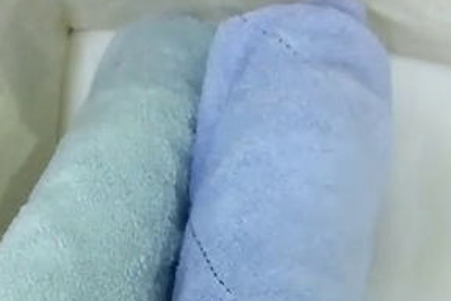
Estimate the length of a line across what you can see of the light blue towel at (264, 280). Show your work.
True size ≈ 6.1 cm
Edges: (179, 269), (362, 294)
Size in the image = √((362 - 179)² + (294 - 269)²) = 185 px
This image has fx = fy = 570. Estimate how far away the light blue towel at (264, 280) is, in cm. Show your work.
Distance = focal length × true size / size in the image = 570 × 6.1 / 185 = 18.8 cm
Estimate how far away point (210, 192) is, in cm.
18.6
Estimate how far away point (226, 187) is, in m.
0.181
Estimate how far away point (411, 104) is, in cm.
28.6
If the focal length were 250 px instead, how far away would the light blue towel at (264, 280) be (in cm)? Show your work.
Distance = focal length × true size / size in the image = 250 × 6.1 / 185 = 8.2 cm
